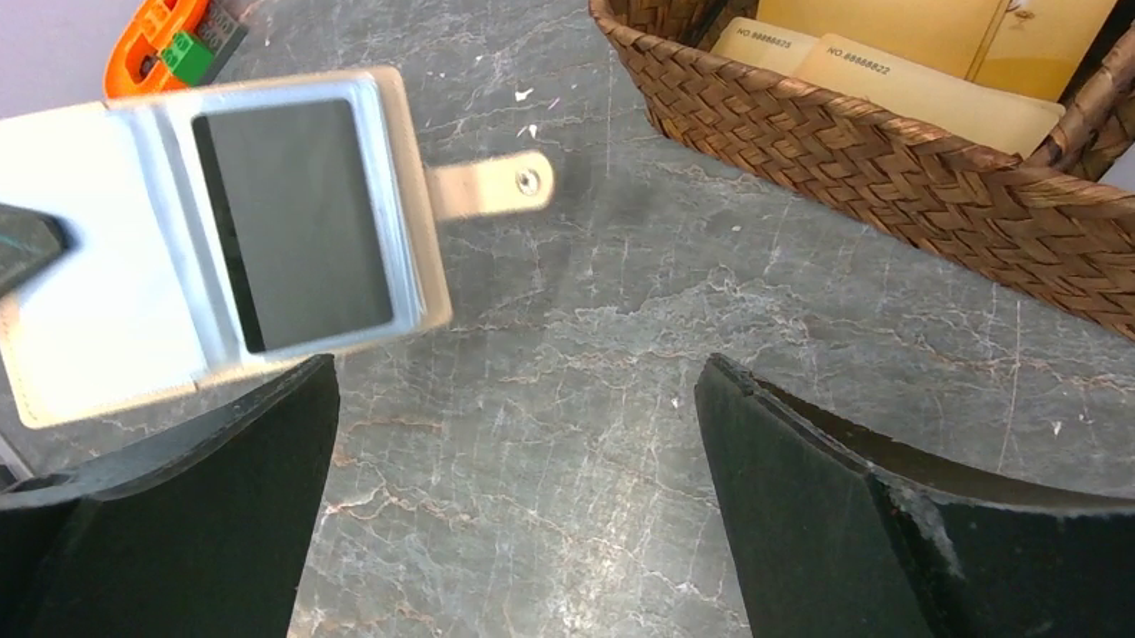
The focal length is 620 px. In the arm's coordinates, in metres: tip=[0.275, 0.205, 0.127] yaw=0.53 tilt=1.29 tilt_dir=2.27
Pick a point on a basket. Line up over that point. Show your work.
Basket: pixel (993, 208)
Spot straight below the gripper: (664, 428)
Gap right in the image: about 0.110 m
Gap up in the image: about 0.042 m
Image right, in the arm's axes = (cos(yaw), sin(yaw)) = (cos(0.53), sin(0.53)) = (0.863, 0.506)
Image up, in the arm's axes = (-sin(yaw), cos(yaw)) = (-0.506, 0.863)
Move = gap right * image right + gap up * image up = 0.110 * (0.863, 0.506) + 0.042 * (-0.506, 0.863) = (0.074, 0.092) m
Goal = tip + move = (0.275, 0.205) + (0.074, 0.092) = (0.349, 0.297) m
Length of the move = sqrt(0.074^2 + 0.092^2) = 0.118 m
Lined up to begin with (within 0.02 m)? 0.118 >= 0.02, so no
